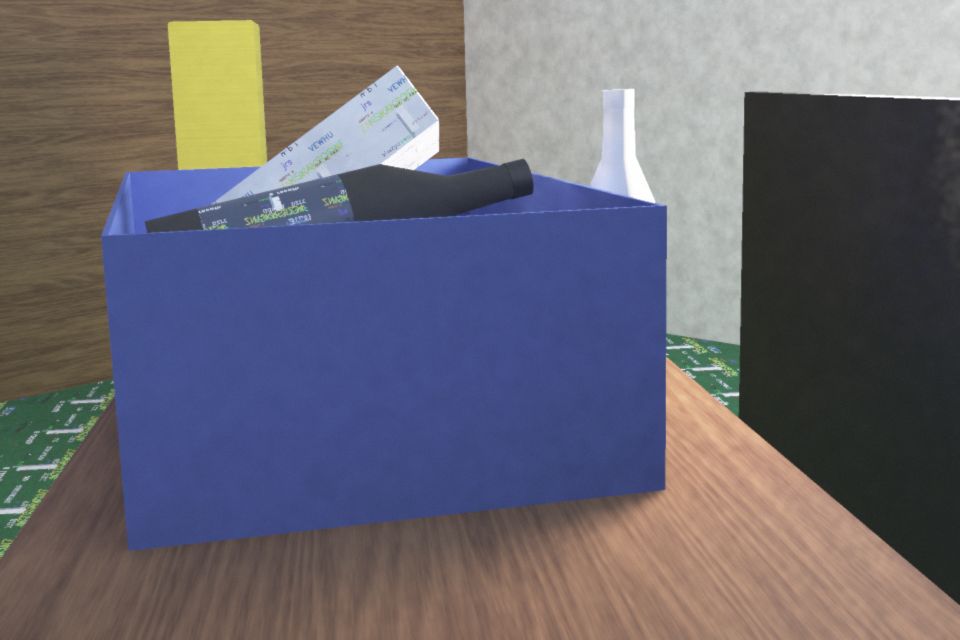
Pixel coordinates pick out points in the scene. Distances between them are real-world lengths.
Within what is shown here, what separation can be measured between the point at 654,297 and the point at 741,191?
132.71 inches

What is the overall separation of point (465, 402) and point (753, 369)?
0.810 meters

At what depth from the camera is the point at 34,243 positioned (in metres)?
3.765

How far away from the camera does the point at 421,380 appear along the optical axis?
0.879 metres

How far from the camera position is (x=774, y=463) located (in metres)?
1.004

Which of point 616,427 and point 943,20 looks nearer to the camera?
point 616,427

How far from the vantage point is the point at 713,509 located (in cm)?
90.3

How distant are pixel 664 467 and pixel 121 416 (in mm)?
404

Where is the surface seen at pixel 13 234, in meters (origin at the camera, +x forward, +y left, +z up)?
(3.714, 1.416, 0.260)

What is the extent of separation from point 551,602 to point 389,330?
0.751ft

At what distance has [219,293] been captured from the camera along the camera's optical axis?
2.729 ft

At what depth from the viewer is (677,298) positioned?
174.31 inches

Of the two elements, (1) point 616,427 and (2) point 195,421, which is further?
(1) point 616,427

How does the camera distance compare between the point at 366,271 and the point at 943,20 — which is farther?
the point at 943,20

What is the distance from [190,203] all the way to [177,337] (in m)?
0.597

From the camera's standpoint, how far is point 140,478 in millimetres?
842

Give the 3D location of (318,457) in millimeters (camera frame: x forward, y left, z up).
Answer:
(871, 115, -98)

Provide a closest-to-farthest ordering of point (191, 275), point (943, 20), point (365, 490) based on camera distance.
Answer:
point (191, 275) → point (365, 490) → point (943, 20)

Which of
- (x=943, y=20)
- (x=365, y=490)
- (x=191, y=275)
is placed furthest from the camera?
(x=943, y=20)

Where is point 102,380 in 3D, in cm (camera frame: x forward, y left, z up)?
(398.7, 123.0, -19.7)

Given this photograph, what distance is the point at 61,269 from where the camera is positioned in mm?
3838

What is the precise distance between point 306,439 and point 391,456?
0.207 feet

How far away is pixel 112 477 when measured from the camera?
3.317 ft
